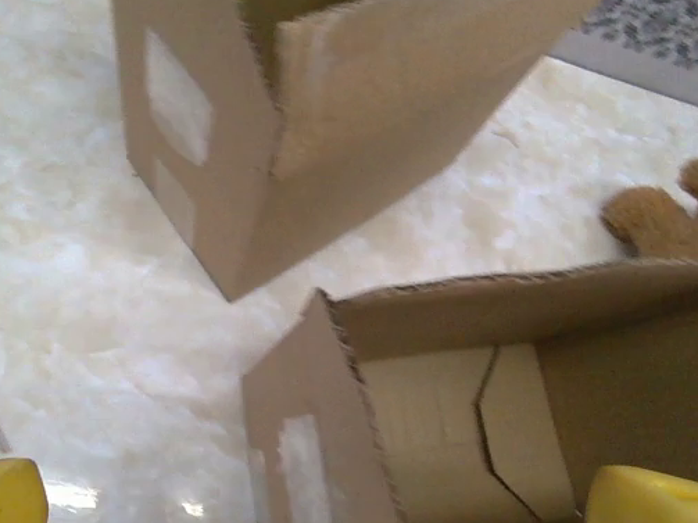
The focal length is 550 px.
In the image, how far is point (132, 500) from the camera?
1.010 feet

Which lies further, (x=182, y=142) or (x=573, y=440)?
(x=573, y=440)

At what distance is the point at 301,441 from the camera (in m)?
0.21

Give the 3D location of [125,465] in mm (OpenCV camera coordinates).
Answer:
(-135, 123, 314)

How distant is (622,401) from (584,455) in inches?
2.20

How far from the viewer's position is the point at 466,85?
28.4cm

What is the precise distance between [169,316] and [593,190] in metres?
0.40

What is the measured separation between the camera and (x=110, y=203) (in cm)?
37.1

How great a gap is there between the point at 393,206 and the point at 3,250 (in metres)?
0.28

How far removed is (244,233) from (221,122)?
6.5 centimetres

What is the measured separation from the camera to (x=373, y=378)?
1.264ft

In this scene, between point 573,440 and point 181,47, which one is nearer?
point 181,47

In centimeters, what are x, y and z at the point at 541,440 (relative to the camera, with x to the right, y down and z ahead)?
(14.2, 13.2, 40.6)

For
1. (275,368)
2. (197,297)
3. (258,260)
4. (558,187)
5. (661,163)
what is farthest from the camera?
(661,163)

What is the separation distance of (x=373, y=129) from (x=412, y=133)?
0.169 ft

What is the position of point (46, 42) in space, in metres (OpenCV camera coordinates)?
(-0.227, -0.165, 0.401)

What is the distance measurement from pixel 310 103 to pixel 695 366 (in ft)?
0.85

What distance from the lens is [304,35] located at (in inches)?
6.99

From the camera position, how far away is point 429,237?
0.45 m

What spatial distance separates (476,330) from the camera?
32.2cm

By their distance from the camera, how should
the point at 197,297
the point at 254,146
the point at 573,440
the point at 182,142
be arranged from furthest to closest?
the point at 573,440
the point at 197,297
the point at 182,142
the point at 254,146

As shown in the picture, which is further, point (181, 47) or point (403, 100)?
point (403, 100)

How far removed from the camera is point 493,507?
0.38 meters
